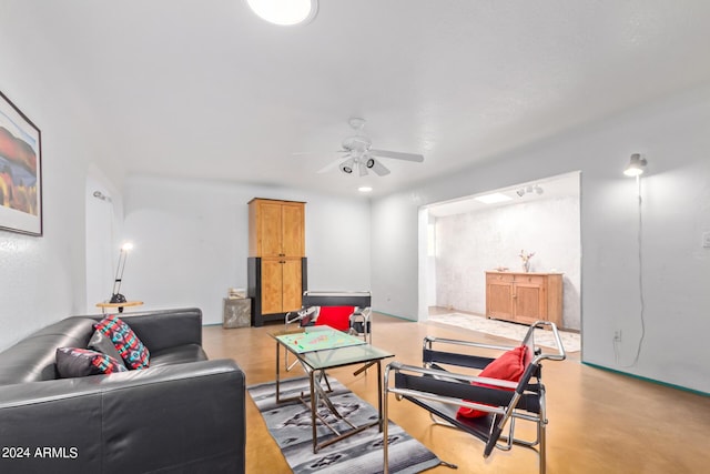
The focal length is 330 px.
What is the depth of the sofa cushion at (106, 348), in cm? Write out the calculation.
Endpoints: (87, 343), (124, 364)
Actual span ≈ 25.7 cm
Span in pixels = √((124 − 87)² + (364 − 343)²) = 43 px
Distance from the camera = focal length × actual span ÷ span in pixels = 330 × 25.7 ÷ 43 = 197.2 cm
